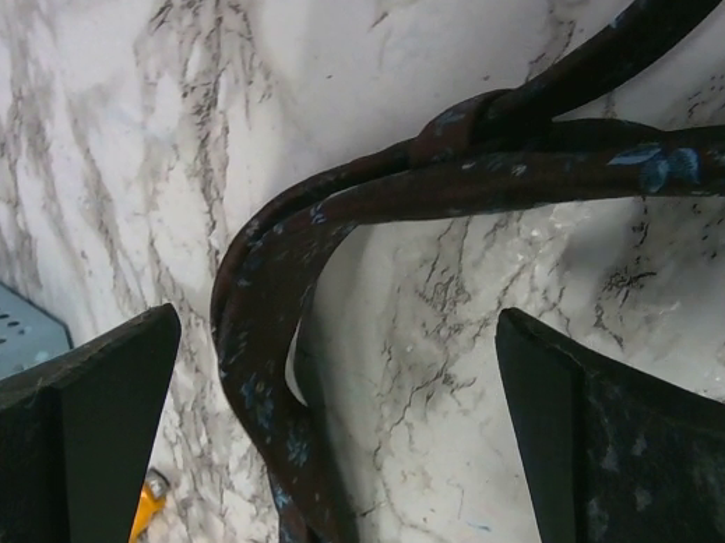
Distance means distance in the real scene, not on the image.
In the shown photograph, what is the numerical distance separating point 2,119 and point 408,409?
304 mm

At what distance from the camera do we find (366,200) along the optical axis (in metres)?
0.140

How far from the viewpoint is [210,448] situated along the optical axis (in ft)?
1.116

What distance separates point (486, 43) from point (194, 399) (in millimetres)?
263

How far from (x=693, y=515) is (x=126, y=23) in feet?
0.835

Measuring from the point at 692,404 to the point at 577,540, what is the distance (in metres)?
0.035

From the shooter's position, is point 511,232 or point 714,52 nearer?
point 714,52

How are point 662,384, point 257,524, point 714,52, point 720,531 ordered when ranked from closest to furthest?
point 720,531 → point 662,384 → point 714,52 → point 257,524

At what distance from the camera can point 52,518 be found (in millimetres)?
90

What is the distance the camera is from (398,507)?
252 millimetres

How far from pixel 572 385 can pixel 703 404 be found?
2.1 centimetres

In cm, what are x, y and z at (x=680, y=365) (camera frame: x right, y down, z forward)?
(8.8, 2.6, 15.2)

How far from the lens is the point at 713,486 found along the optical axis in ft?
0.199

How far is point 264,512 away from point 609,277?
26.1 cm

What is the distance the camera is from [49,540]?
9.0 cm

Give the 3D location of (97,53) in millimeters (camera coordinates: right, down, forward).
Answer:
(-124, -102, 249)

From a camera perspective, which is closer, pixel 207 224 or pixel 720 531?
pixel 720 531

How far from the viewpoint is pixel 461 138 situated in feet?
0.446

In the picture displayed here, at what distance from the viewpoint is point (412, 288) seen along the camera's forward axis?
196mm

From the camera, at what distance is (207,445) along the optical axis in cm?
34.0

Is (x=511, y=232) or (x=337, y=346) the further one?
(x=337, y=346)

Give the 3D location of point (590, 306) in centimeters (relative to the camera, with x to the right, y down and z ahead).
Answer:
(6.7, 1.0, 16.1)

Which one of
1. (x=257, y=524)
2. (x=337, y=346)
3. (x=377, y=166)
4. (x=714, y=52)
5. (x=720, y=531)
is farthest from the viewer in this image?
(x=257, y=524)
